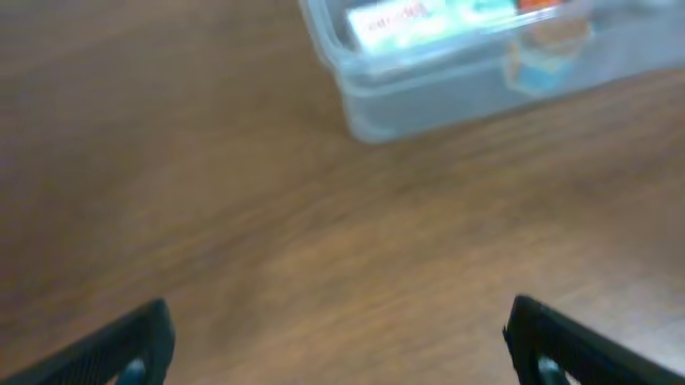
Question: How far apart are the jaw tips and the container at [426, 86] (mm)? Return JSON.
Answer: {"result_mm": 162}

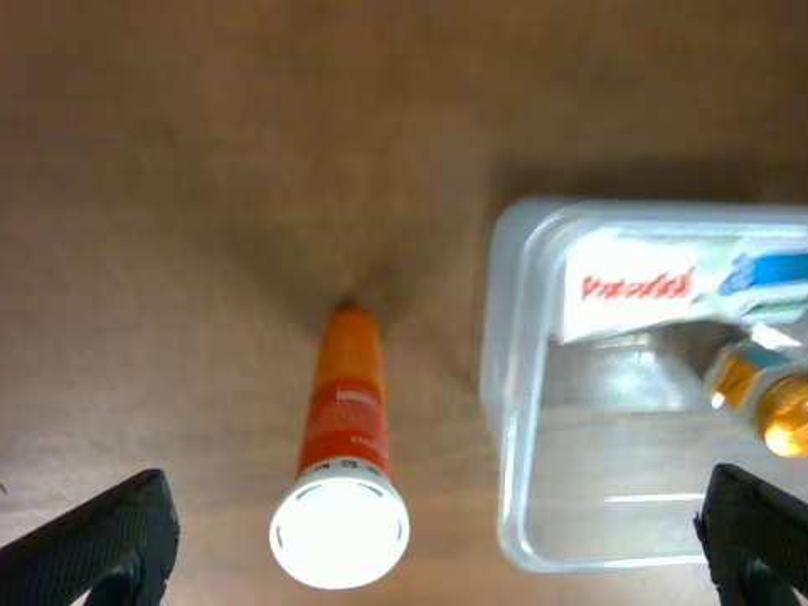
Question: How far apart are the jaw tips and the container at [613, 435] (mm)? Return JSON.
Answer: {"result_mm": 235}

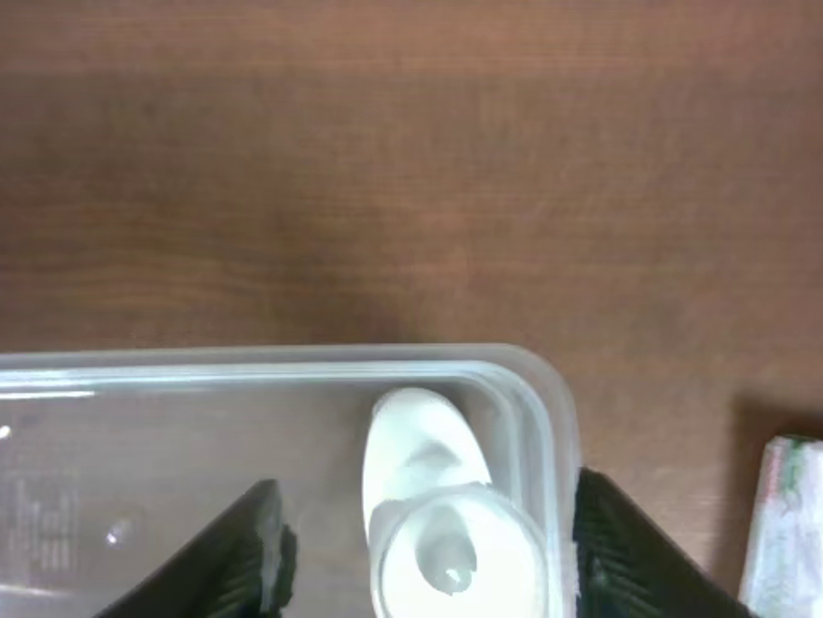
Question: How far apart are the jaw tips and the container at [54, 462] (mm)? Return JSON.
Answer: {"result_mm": 204}

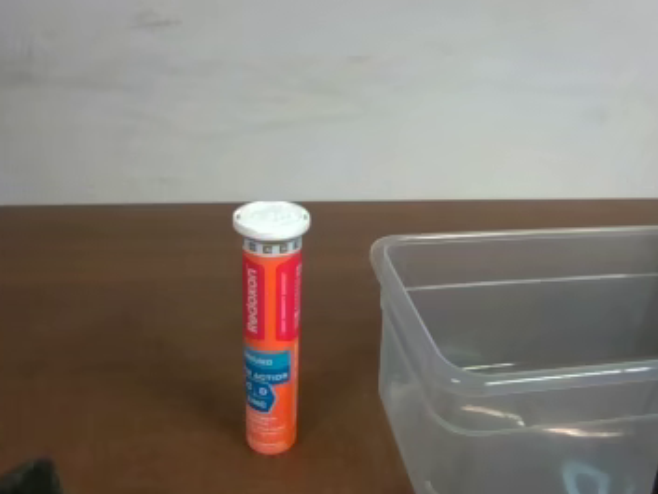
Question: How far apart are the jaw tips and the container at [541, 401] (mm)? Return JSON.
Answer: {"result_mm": 181}

